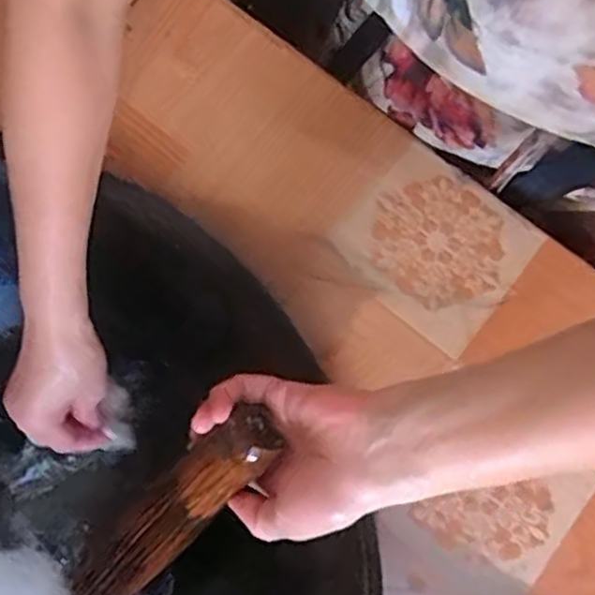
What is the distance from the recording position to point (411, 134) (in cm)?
54.4

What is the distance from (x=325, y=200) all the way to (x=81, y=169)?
190mm

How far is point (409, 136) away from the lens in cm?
54.4

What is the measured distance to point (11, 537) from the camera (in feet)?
1.80

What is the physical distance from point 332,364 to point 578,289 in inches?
7.40

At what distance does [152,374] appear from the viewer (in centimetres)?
54.6

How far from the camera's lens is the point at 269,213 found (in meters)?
0.51

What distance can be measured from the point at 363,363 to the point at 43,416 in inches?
8.93

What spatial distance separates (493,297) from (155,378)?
26.2 centimetres

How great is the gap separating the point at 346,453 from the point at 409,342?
0.467 feet

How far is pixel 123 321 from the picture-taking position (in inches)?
21.07

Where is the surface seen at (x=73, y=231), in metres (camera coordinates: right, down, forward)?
(-0.146, -0.043, 0.429)

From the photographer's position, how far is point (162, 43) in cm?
51.7

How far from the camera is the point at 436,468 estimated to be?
373 millimetres

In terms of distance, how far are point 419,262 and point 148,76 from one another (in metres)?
0.25

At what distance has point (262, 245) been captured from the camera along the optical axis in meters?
0.51

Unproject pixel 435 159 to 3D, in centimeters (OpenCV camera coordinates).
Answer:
(10.0, -10.6, 54.5)

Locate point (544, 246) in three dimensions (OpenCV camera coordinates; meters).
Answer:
(0.176, -0.039, 0.543)
